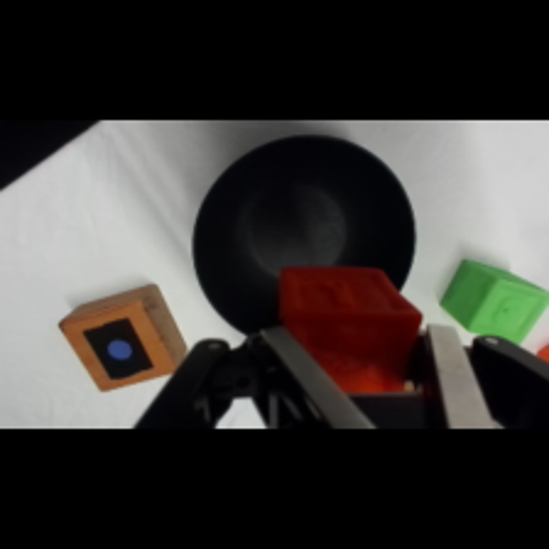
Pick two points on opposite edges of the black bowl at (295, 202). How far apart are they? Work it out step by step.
Actual span ≈ 16.6 cm
Edge pixels: (195, 258), (406, 194)
Span in pixels = sqrt((406 - 195)^2 + (258 - 194)^2) = 220 px
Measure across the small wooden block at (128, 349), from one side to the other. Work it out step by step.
Actual span ≈ 8.8 cm
Edge pixels: (106, 300), (143, 380)
Span in pixels = sqrt((143 - 106)^2 + (380 - 300)^2) = 88 px
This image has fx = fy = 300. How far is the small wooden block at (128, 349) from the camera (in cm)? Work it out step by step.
Depth = focal length * actual span / span in pixels = 300 * 8.8 / 88 = 30.0 cm
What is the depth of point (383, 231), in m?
0.253
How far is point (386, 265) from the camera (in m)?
0.255
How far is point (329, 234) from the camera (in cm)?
28.5
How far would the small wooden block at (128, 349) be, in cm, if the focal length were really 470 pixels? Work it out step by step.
Depth = focal length * actual span / span in pixels = 470 * 8.8 / 88 = 47.0 cm
